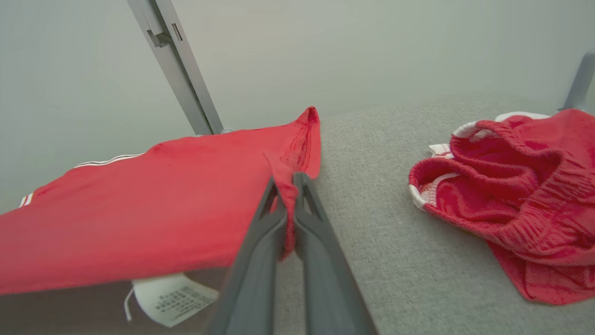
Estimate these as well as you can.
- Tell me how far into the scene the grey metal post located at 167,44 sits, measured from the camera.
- 554 millimetres
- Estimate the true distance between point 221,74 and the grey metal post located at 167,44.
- 129 millimetres
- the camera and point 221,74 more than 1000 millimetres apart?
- No
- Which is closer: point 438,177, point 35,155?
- Point 438,177
